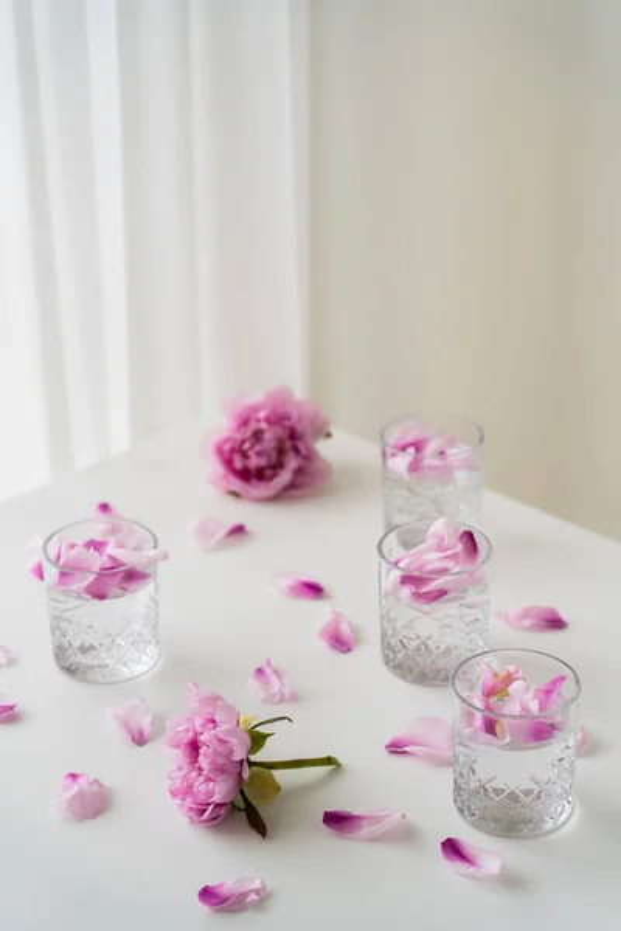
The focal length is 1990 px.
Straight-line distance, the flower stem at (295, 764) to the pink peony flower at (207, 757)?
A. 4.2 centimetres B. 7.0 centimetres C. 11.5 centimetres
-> B.
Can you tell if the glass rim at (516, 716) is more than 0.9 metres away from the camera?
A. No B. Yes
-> B.
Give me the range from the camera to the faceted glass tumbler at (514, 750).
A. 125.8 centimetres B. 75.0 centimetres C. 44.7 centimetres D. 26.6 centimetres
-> A.
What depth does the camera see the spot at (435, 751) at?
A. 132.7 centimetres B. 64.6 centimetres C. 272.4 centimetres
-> A.
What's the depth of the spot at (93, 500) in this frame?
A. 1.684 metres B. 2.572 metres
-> A.
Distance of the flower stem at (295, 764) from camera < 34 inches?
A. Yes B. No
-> B.
